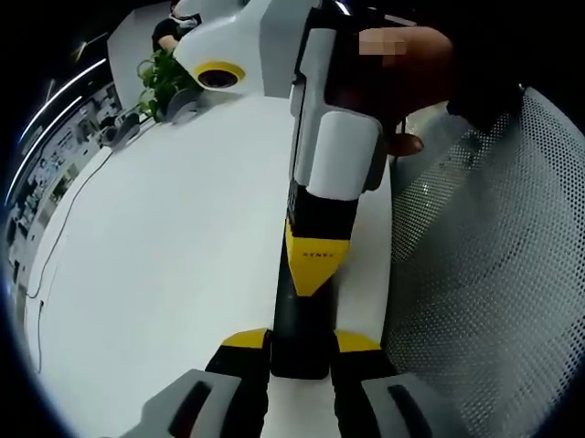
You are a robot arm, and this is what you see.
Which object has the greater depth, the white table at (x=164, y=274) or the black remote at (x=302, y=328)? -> The white table is further.
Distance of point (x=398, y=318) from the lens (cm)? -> Maybe 12.6 cm.
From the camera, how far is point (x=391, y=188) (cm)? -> 20.8 cm or so.
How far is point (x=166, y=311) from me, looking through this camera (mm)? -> Around 127 mm.
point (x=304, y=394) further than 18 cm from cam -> no
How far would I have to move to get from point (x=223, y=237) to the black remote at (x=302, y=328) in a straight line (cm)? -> I'd say 11.0 cm.
